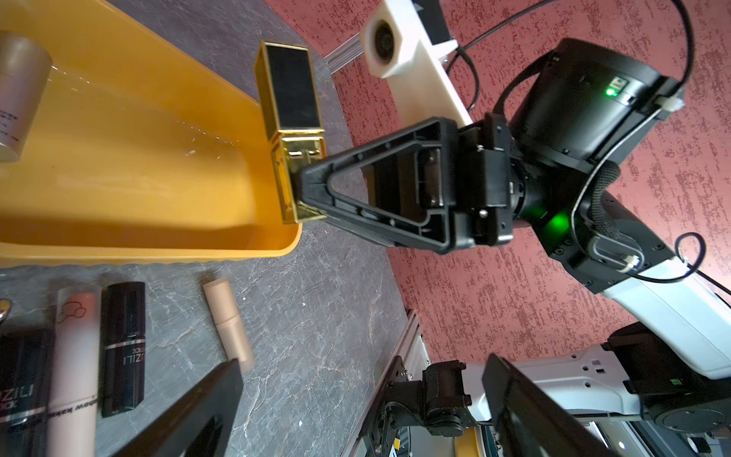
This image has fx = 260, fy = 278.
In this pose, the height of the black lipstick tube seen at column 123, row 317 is 2.0 cm.
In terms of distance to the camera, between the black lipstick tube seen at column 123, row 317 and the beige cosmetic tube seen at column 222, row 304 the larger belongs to the beige cosmetic tube.
